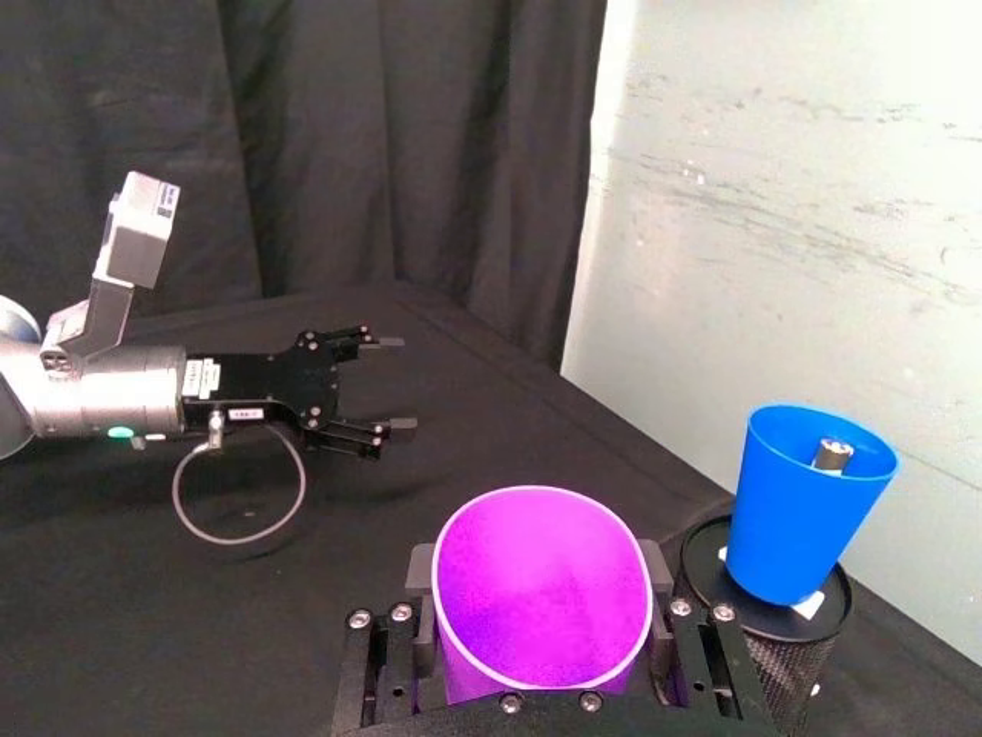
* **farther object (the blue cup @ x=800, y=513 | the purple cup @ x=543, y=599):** blue cup
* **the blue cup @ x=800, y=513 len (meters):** 0.09
